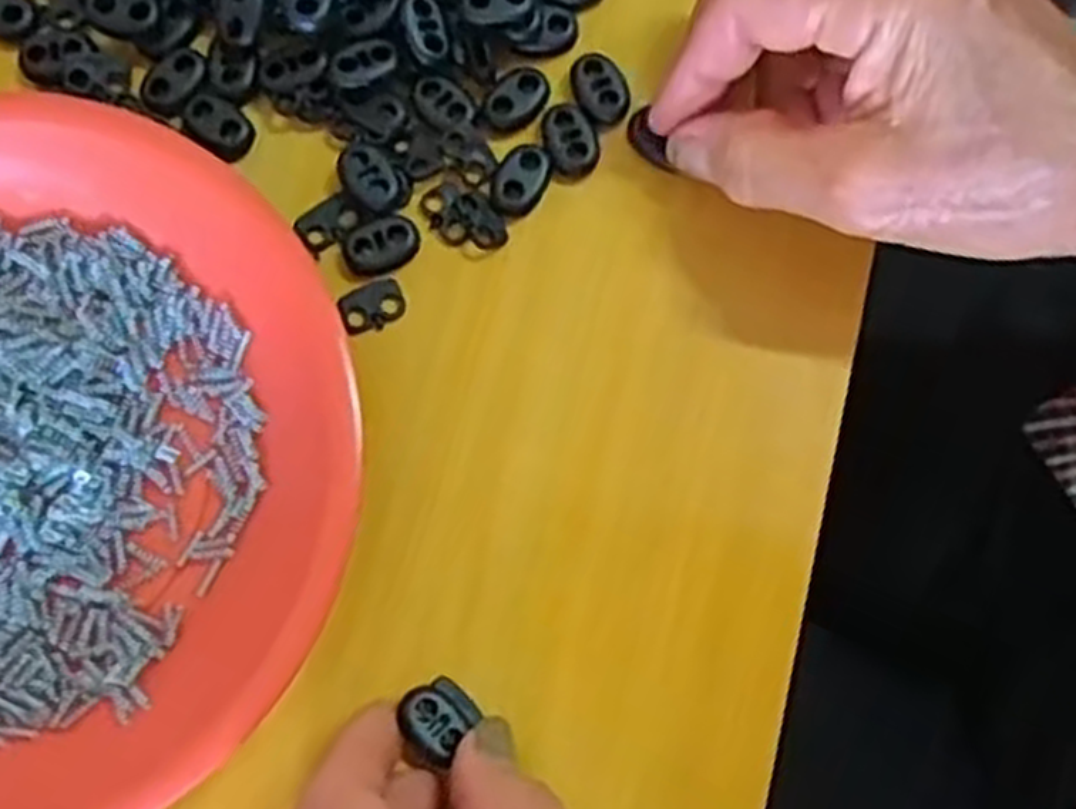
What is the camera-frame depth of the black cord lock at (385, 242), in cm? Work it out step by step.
Opposite edges: (343, 259), (419, 233)
Real size across the view ≈ 2.3 cm
Size in pixels = √((419 - 343)² + (259 - 233)²) = 80 px
Focal length ≈ 1130 px
Distance = focal length × real size / size in pixels = 1130 × 2.3 / 80 = 32.5 cm
